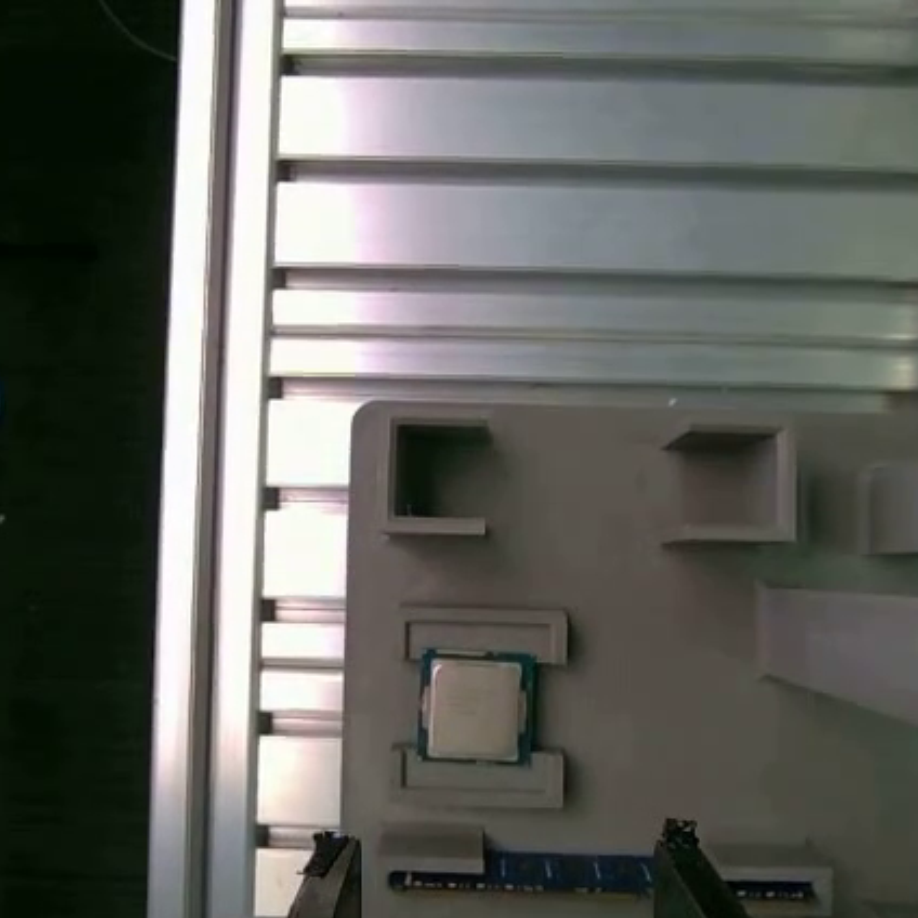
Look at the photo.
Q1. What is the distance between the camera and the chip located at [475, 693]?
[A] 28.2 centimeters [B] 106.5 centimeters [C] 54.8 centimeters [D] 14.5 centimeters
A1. [A]

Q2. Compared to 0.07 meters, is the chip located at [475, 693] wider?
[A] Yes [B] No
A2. [B]

